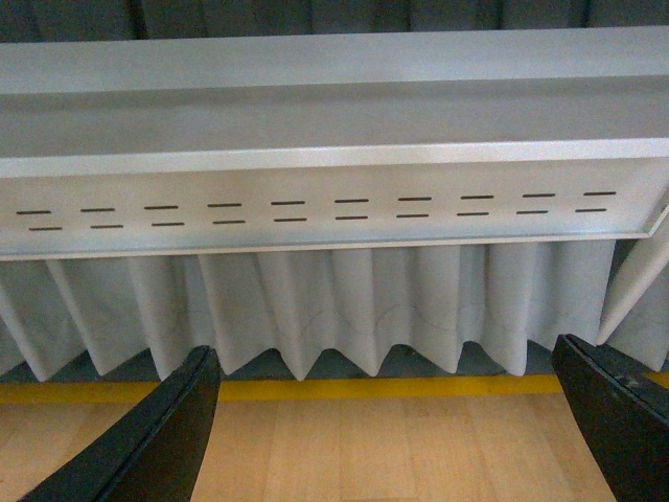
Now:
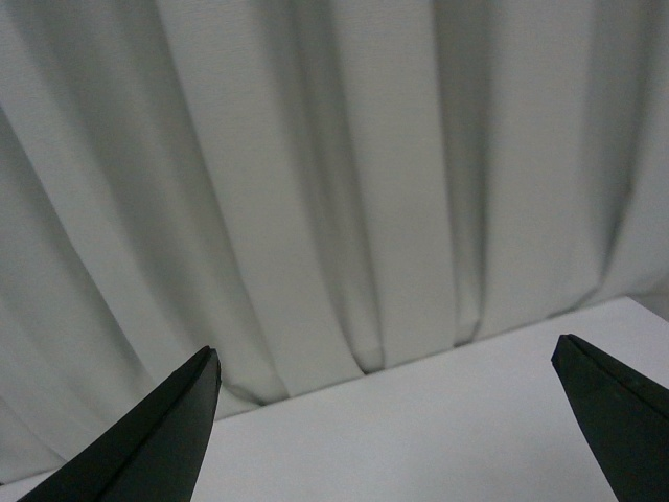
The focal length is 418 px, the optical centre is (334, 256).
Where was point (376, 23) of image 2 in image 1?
out of view
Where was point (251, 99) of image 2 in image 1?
out of view
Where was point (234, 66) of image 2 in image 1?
out of view
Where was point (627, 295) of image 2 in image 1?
out of view
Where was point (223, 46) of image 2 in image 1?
out of view
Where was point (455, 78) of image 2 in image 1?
out of view
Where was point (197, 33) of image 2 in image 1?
out of view
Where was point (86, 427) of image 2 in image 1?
[252, 238]
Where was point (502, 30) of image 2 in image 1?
out of view
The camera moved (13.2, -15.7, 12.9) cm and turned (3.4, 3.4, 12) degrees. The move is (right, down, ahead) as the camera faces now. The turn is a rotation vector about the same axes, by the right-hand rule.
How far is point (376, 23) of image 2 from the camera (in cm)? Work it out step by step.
In image 1: out of view, so can't triangulate
Estimated depth ≈ 29.3 cm
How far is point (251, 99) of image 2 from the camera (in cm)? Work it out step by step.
In image 1: out of view, so can't triangulate
Estimated depth ≈ 30.3 cm
